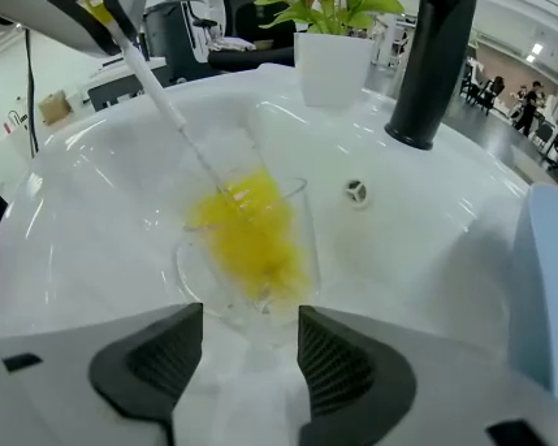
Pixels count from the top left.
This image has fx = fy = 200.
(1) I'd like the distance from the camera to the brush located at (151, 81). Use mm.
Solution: 71
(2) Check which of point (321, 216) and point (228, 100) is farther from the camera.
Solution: point (228, 100)
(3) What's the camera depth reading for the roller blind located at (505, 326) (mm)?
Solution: not in this picture
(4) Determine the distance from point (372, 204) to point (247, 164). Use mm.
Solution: 156
